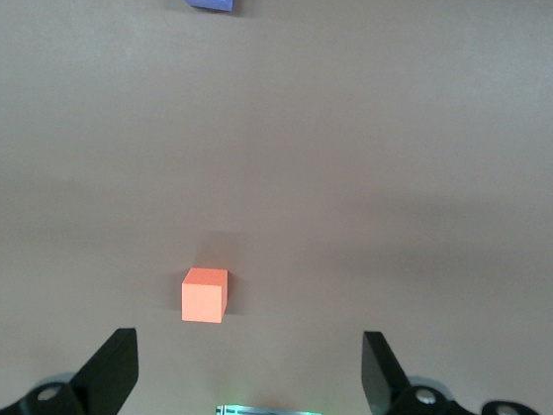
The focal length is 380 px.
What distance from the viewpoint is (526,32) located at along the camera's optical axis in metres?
0.53

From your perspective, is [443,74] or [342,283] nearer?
[443,74]

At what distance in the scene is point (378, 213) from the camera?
0.60m

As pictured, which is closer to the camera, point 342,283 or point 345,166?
point 345,166

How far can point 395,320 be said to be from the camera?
656 millimetres

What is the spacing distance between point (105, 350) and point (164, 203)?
1.610 feet

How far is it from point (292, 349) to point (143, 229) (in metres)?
0.33

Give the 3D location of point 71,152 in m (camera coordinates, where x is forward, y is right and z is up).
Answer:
(0.584, -0.314, 0.085)

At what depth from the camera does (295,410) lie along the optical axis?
0.71m

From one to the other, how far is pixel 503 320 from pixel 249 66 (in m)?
0.59

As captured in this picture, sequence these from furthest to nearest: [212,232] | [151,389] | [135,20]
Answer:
[151,389] → [212,232] → [135,20]

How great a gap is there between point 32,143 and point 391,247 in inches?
22.98

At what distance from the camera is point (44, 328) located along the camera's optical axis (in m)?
0.67

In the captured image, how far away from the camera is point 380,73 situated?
54.5 centimetres

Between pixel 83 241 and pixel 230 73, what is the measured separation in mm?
360

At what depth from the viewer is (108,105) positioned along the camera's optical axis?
563mm

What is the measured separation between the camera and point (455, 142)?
0.57 metres

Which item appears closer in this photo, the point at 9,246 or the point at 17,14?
the point at 17,14

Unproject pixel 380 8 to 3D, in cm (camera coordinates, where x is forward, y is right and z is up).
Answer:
(52.1, 14.4, 27.6)

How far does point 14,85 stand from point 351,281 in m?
0.60

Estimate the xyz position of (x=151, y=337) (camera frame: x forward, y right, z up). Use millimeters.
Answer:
(673, -218, -227)

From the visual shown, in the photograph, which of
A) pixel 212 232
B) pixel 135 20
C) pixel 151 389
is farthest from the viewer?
pixel 151 389

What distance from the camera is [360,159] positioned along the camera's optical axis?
0.58 metres
